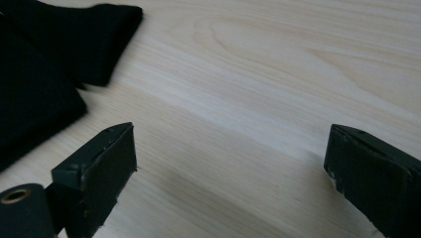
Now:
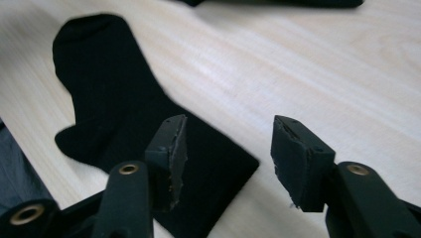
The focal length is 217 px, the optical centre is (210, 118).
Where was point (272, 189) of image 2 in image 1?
hidden
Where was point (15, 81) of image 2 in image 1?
out of view
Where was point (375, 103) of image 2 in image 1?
[182, 88]
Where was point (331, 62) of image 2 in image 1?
[145, 54]
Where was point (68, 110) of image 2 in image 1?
out of view
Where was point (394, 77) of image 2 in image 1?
[203, 58]
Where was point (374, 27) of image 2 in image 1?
[191, 12]
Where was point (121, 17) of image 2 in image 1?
out of view
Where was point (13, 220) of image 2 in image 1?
on the gripper
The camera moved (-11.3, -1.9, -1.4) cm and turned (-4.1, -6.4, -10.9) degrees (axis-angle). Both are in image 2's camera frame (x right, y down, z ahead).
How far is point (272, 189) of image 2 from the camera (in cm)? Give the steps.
Match in image 1: hidden, so can't triangulate
Depth ≈ 13.9 cm
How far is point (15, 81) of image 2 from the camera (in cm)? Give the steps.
Match in image 1: out of view, so can't triangulate
Depth ≈ 21.9 cm
